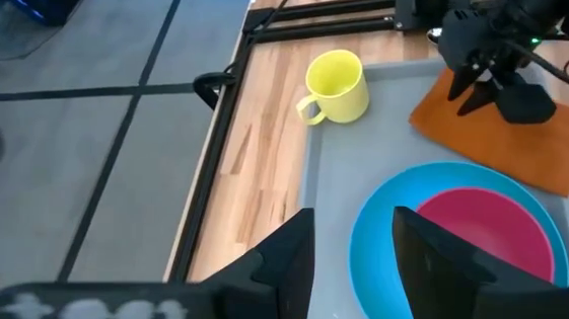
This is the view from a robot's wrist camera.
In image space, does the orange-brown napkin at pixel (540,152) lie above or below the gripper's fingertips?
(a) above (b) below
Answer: a
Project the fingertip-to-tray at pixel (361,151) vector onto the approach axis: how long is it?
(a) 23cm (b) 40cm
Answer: b
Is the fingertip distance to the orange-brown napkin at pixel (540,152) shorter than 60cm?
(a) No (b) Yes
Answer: b
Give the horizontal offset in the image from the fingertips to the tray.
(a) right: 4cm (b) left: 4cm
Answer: a
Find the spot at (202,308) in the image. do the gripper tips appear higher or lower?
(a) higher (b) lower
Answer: a
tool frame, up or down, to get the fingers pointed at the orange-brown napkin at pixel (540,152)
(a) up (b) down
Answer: b
